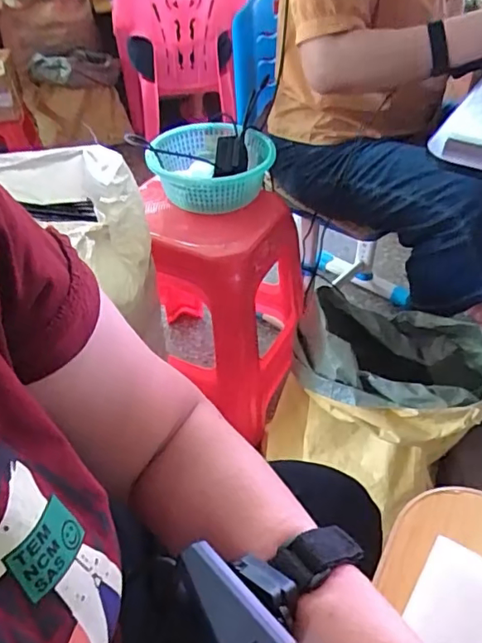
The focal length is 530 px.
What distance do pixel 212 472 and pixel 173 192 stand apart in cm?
79.3

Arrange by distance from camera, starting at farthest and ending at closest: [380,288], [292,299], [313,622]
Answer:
[380,288]
[292,299]
[313,622]

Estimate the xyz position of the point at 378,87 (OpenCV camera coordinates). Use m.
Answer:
(0.221, -0.375, 0.849)

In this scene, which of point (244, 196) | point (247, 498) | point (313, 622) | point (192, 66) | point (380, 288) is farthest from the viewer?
point (192, 66)

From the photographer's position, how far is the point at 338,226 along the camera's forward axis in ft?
3.652

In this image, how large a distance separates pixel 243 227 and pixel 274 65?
418 millimetres

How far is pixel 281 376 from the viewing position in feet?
3.535

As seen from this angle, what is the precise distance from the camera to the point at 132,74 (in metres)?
2.197

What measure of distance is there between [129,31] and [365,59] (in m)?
1.459

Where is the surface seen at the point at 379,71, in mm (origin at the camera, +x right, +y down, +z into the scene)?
(212, -383, 813)

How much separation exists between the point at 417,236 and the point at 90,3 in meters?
2.025

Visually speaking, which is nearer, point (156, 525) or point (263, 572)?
point (263, 572)

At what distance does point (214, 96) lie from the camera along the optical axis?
2.203 meters

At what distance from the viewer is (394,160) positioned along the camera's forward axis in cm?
94.4

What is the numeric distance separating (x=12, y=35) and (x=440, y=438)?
235.6 centimetres

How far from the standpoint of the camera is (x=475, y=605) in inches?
11.05

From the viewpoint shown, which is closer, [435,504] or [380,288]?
[435,504]

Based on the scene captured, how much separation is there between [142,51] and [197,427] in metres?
2.005

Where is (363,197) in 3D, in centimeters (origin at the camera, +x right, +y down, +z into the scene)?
(22.7, -23.1, 98.7)

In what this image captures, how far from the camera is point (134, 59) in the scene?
2059mm

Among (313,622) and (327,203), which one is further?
(327,203)

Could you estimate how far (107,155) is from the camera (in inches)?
34.31

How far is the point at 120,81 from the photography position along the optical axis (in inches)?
89.51
